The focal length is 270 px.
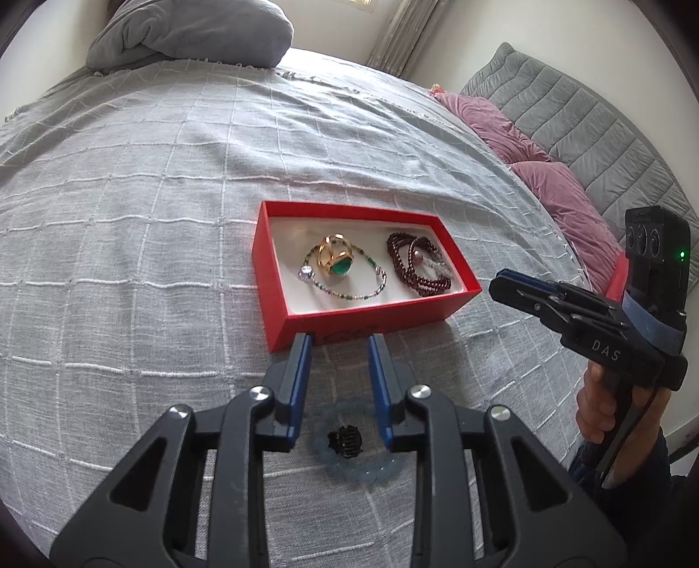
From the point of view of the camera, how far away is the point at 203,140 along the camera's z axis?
0.29 meters

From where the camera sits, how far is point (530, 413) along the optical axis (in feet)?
0.72

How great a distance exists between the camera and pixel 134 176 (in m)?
0.22

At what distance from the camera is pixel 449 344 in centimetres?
23.8

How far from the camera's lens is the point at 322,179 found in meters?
0.31

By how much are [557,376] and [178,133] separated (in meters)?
0.63

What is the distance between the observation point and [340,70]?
868 millimetres

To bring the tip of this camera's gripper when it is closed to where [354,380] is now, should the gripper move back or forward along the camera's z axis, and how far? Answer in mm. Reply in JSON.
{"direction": "forward", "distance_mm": 59}

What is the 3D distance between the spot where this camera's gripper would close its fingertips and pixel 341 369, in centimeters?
7.0

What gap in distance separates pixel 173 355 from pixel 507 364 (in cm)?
32.7

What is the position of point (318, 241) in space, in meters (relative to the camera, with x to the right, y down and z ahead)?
(-0.015, -0.025, 0.200)

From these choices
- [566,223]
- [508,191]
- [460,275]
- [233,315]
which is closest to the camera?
[233,315]

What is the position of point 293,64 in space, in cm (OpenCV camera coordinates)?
(-15.3, -72.2, 70.4)

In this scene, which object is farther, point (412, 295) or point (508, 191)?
point (508, 191)

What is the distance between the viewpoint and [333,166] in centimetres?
33.0

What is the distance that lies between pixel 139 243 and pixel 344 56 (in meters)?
2.45

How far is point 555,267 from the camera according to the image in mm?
472

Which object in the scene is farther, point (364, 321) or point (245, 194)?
point (245, 194)

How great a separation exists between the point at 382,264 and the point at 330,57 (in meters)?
1.35

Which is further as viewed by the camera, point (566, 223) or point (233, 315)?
point (566, 223)

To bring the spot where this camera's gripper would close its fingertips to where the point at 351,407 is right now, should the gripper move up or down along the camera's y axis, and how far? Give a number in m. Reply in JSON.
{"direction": "down", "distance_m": 0.061}

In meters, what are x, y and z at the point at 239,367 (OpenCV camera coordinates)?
(-0.067, 0.062, 0.166)

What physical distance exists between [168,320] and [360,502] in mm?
186

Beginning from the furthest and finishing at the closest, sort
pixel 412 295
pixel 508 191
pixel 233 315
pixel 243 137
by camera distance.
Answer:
pixel 508 191, pixel 243 137, pixel 412 295, pixel 233 315

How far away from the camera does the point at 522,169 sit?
82.8cm

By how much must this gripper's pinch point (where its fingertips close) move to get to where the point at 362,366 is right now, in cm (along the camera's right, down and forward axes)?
(1.9, 3.6, 6.7)

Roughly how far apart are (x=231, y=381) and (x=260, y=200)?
0.588ft
